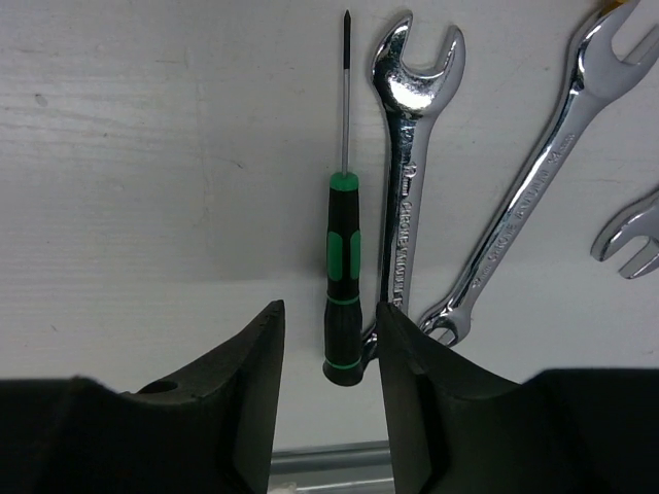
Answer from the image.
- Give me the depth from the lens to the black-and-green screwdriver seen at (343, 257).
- 5.8in.
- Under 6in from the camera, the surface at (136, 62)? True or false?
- True.
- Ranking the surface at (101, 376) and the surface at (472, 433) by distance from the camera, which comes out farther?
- The surface at (101, 376).
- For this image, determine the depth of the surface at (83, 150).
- 5.0in.
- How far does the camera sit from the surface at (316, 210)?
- 5.8in.
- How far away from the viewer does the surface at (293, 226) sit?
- 6.0in.
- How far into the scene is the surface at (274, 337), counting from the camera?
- 4.8in.
